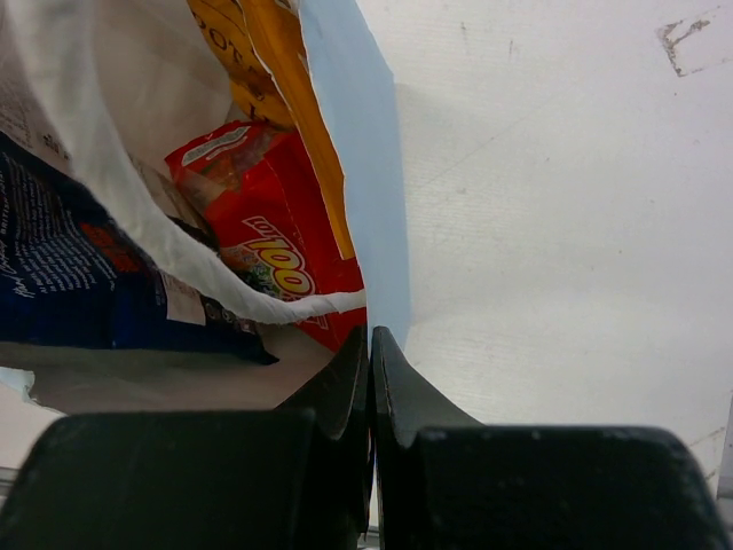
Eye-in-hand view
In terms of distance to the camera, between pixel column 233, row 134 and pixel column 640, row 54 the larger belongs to pixel column 640, row 54.
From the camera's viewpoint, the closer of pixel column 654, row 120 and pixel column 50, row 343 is pixel column 50, row 343.
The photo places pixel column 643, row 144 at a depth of 36.8 centimeters.
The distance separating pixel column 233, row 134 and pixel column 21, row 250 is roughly 16.4 centimeters.
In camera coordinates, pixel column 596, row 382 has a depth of 37.7 centimeters.
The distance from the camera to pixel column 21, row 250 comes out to 14.3 centimeters.
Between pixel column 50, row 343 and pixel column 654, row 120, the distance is 43.0 centimeters.
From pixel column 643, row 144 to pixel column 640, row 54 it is 7.4 centimeters.
